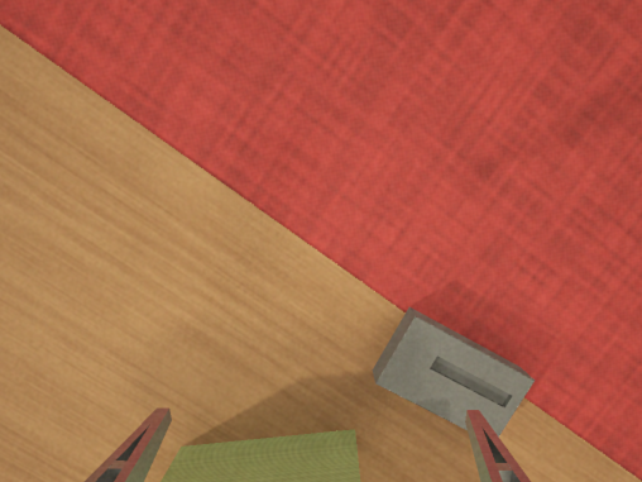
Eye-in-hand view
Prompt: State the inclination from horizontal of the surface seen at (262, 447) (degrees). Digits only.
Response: 90

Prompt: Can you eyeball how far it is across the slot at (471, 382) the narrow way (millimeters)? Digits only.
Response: 7

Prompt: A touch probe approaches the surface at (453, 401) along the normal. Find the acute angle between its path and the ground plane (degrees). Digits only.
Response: 90

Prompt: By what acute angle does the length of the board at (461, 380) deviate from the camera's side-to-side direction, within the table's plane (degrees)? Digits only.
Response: 29

